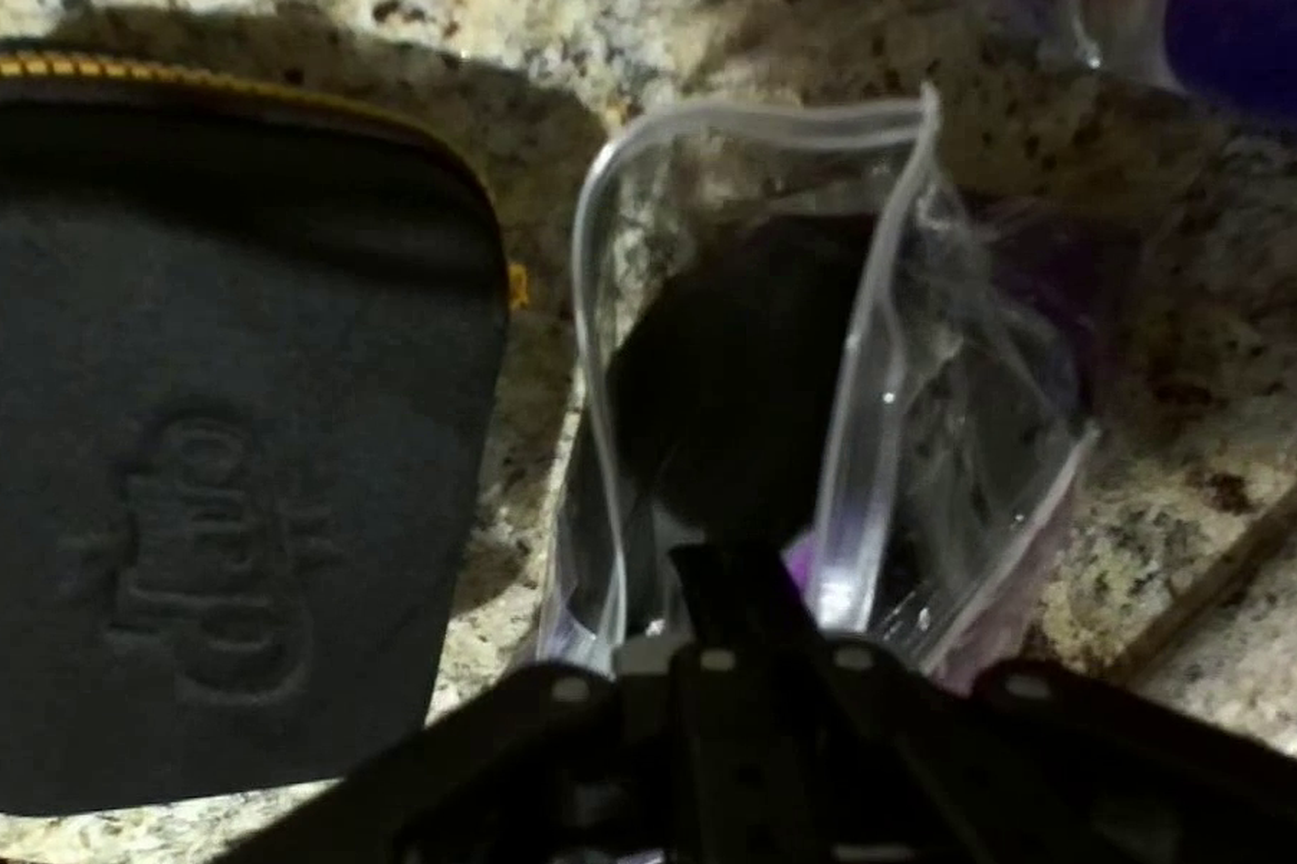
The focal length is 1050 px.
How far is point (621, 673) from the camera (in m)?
0.136
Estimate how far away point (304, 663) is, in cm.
19.3
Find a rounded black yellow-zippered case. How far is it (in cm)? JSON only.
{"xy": [177, 263], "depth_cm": 14.8}
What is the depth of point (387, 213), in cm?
15.5
